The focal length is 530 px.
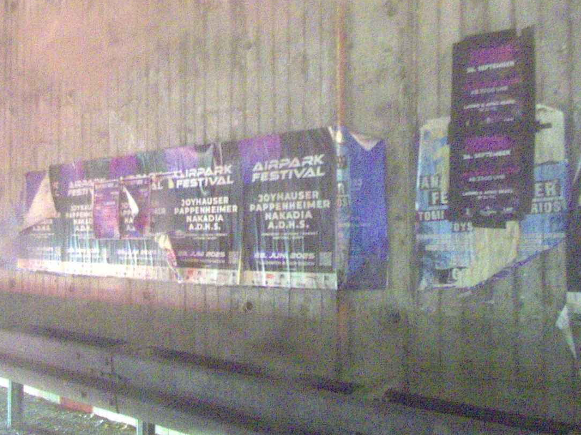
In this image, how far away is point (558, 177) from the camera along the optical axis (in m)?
2.40

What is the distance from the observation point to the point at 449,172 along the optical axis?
8.57 ft

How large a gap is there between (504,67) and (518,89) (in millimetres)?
114

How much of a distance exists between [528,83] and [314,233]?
114cm

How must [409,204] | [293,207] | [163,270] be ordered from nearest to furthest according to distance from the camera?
[409,204] → [293,207] → [163,270]

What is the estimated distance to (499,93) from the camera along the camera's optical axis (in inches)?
98.6

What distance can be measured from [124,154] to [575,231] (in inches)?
104

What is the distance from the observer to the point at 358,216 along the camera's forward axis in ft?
9.28

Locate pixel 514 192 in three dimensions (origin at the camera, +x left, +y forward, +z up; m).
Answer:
(-0.92, 2.47, 0.10)

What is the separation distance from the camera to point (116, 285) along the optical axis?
360 centimetres

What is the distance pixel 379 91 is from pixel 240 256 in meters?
1.16

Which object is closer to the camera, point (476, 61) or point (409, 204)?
point (476, 61)

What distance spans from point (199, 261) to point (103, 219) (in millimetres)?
936

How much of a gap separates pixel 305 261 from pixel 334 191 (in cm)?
39

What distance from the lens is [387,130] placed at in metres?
2.81

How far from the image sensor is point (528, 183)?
2446 millimetres

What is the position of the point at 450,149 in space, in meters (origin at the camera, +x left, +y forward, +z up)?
(-0.71, 2.62, 0.30)

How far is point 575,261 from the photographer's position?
236 centimetres

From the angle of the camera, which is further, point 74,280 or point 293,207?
point 74,280

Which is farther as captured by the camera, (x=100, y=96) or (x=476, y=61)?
(x=100, y=96)

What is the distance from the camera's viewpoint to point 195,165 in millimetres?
3294

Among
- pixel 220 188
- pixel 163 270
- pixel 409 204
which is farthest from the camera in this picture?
pixel 163 270

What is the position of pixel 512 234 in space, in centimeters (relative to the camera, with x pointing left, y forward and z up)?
(-91, 245, -7)
